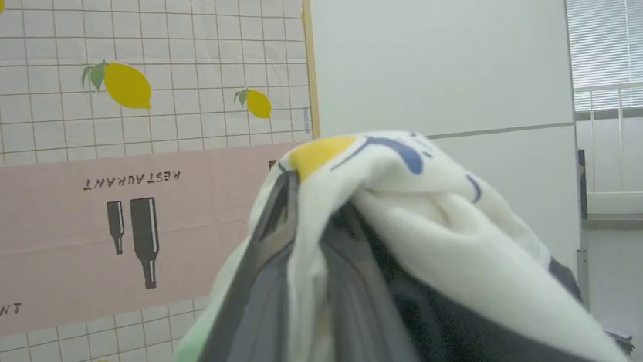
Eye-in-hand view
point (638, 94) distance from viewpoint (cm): 256.4
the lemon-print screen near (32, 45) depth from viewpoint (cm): 62.8
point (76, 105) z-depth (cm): 66.7
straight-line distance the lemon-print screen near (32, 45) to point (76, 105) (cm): 13.0
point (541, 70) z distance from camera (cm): 138.0
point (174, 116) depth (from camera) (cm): 74.3
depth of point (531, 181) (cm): 141.7
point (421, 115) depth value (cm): 118.0
